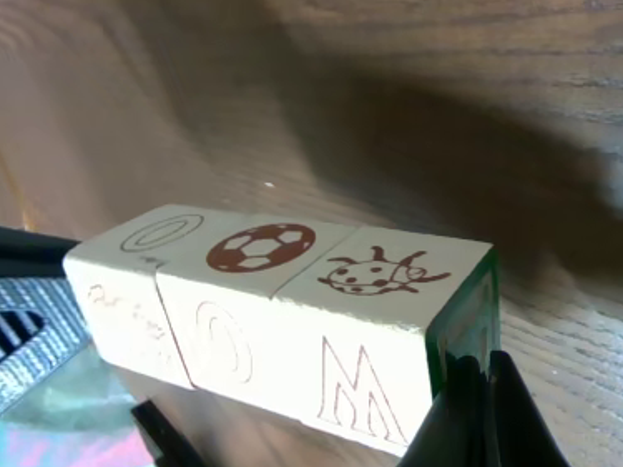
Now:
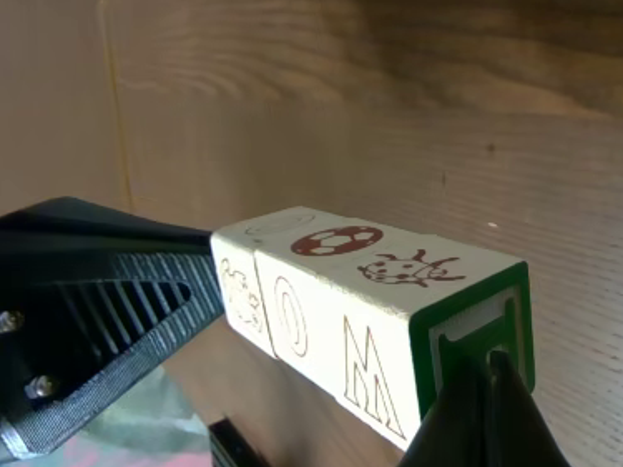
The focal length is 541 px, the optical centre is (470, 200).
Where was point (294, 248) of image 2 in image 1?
moved
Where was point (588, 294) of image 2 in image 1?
hidden
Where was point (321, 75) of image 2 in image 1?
[80, 6]
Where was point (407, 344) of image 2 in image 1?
moved
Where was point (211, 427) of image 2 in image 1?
[136, 410]
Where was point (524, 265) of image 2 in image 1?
on the gripper
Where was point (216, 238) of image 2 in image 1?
moved
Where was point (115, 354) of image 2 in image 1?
moved
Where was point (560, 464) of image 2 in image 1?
on the gripper
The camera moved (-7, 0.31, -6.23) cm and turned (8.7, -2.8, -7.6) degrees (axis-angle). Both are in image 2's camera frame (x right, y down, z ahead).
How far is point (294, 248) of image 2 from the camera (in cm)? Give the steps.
Match in image 1: it moved, so can't triangulate
Depth by eye ≈ 12.9 cm
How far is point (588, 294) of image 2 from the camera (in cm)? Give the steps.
Match in image 1: hidden, so can't triangulate
Depth by eye ≈ 21.4 cm
